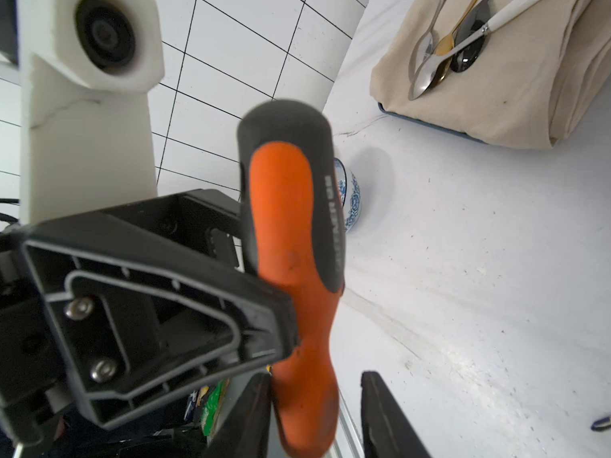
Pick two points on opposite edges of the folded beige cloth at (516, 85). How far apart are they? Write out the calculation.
Physical size ≈ 11.2 cm
Edge pixels: (516, 18), (516, 147)
Size in pixels = 147 − 18 = 129 px
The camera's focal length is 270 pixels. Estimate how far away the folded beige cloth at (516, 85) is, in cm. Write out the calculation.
Depth = focal length × physical size ÷ size in pixels = 270 × 11.2 ÷ 129 = 23.4 cm
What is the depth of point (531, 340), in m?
0.197
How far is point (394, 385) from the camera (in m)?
0.288
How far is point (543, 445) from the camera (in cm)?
17.9
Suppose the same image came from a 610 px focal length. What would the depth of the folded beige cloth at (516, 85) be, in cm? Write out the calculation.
Depth = focal length × physical size ÷ size in pixels = 610 × 11.2 ÷ 129 = 53.0 cm
